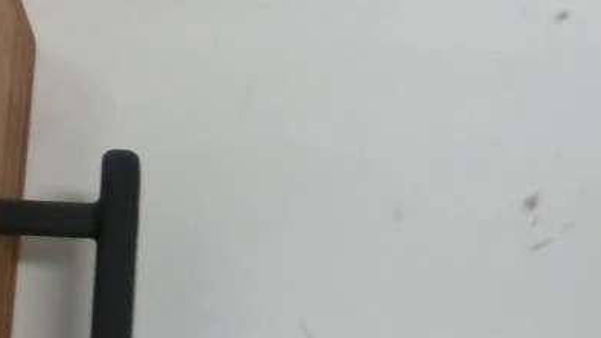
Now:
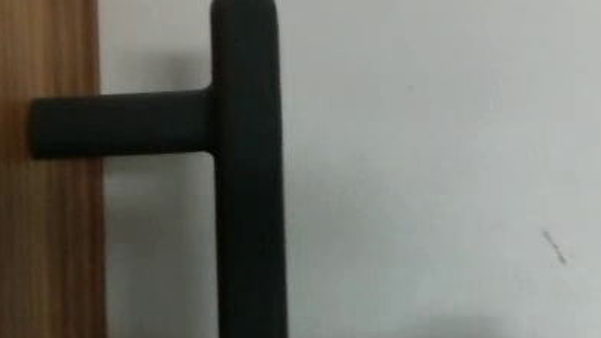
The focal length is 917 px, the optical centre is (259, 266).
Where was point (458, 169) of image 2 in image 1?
[247, 281]
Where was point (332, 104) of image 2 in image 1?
[172, 234]
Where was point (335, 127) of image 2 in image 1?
[172, 248]
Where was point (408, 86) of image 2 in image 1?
[220, 228]
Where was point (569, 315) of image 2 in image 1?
out of view
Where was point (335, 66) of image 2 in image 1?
[176, 212]
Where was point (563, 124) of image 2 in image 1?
[311, 260]
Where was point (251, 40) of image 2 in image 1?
[125, 178]
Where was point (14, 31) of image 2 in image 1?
out of view
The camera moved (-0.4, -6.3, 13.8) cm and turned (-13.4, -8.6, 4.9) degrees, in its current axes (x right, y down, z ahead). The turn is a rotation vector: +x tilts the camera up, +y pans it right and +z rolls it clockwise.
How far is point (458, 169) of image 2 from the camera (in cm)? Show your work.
Match in image 1: (247, 281)
Lens distortion: small
Without the rotation = (247, 281) rotated by (13.4, 8.6, -4.9) degrees = (379, 57)
Parallax in y = 57 − 169 = -112 px
Pixels from centre = 57 − 266 = -209 px
Depth = (focal length × move down − pixels from centre × move ahead) ÷ parallax = (917 × (-6.3) − (-209) × 13.8) ÷ (-112) = (-5777.1 − (-2884.2)) ÷ (-112) = -2892.9 ÷ (-112) = 25.8 cm
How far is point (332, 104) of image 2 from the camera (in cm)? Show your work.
Match in image 1: (172, 234)
Lens distortion: small
Without the rotation = (172, 234) rotated by (13.4, 8.6, -4.9) degrees = (298, 16)
Parallax in y = 16 − 104 = -88 px
Pixels from centre = 16 − 266 = -250 px
Depth = (focal length × move down − pixels from centre × move ahead) ÷ parallax = (917 × (-6.3) − (-250) × 13.8) ÷ (-88) = (-5777.1 − (-3450)) ÷ (-88) = -2327.1 ÷ (-88) = 26.4 cm
